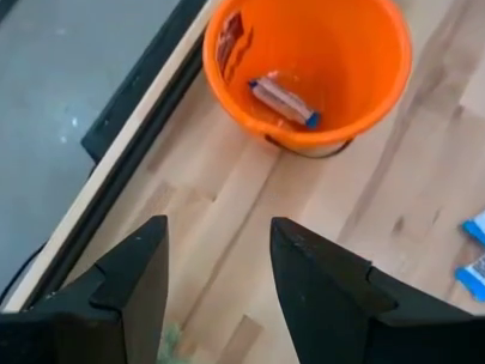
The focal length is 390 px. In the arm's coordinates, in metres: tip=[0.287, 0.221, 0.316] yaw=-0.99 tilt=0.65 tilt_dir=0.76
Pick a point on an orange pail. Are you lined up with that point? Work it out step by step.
Orange pail: pixel (308, 47)
Spot straight below the gripper: (237, 266)
Error right in the image: about 0.086 m
Error up in the image: about 0.224 m
Image right, in the arm's axes = (cos(yaw), sin(yaw)) = (cos(-0.99), sin(-0.99)) = (0.549, -0.836)
Image up, in the arm's axes = (-sin(yaw), cos(yaw)) = (0.836, 0.549)
Move = error right * image right + error up * image up = 0.086 * (0.549, -0.836) + 0.224 * (0.836, 0.549) = (0.234, 0.051) m
Target = tip + move = (0.287, 0.221) + (0.234, 0.051) = (0.521, 0.272) m
Distance to move = sqrt(0.234^2 + 0.051^2) = 0.239 m
Lined up (within 0.02 m)? 0.239 >= 0.02, so no
